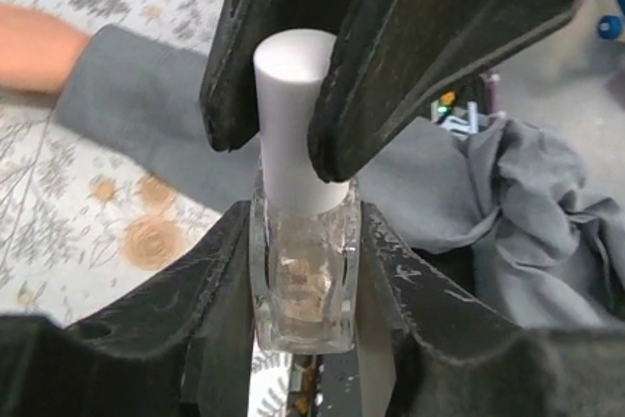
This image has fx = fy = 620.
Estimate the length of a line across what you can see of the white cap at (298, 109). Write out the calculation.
True span: about 3.2 cm
Edges: (292, 31), (308, 214)
Span in pixels = sqrt((308 - 292)^2 + (214 - 31)^2) = 184 px
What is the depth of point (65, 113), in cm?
45.2
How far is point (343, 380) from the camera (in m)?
0.424
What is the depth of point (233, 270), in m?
0.100
